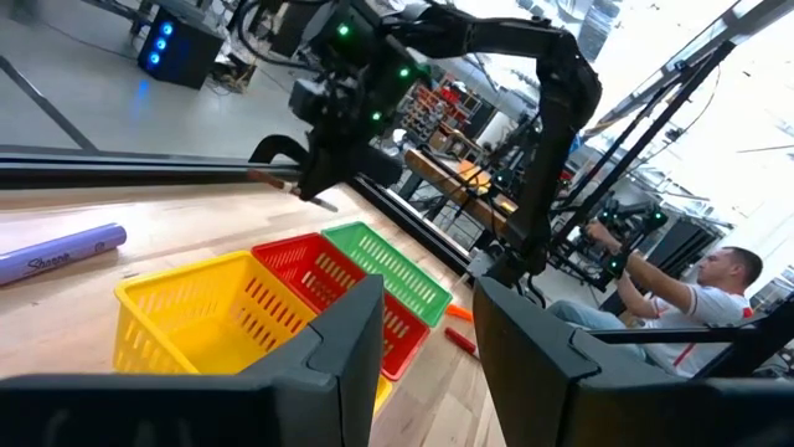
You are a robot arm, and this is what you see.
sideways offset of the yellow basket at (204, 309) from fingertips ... 15.3 centimeters left
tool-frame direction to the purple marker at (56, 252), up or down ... down
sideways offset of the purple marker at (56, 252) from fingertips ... 23.6 centimeters left
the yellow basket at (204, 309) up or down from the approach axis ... down
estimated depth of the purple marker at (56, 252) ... 26.0 centimeters
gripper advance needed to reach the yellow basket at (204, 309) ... 15.5 centimeters
